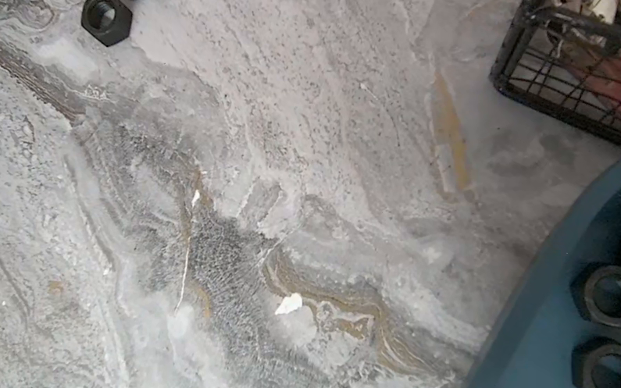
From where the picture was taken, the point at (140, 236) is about 0.24 m away.
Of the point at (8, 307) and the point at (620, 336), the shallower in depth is the point at (620, 336).
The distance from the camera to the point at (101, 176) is 0.25 m.
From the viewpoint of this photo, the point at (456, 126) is 0.23 m away.
